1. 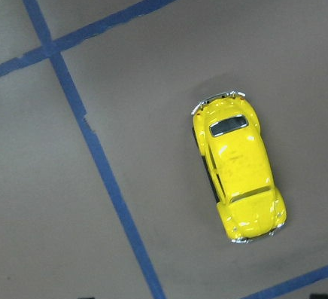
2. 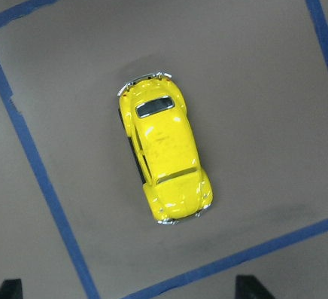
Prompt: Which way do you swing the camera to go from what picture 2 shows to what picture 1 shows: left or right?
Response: Left

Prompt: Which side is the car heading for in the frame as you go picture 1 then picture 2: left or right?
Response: Left

